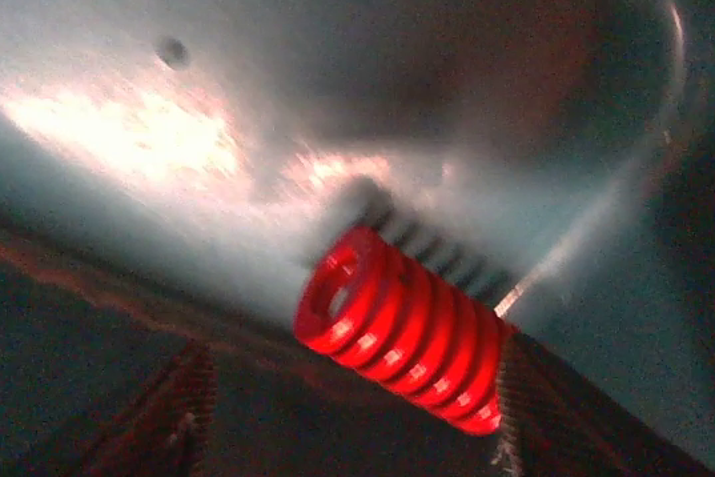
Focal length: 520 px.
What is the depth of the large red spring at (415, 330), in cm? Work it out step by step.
Physical size: about 2.8 cm
Opposite edges: (385, 387), (443, 280)
Apparent size = sqrt((443 - 385)^2 + (387 - 280)^2) = 122 px
Distance = focal length * physical size / apparent size = 520 * 2.8 / 122 = 11.9 cm
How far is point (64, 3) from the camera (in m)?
0.106
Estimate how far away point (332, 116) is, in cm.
11.8
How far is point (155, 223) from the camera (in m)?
0.130
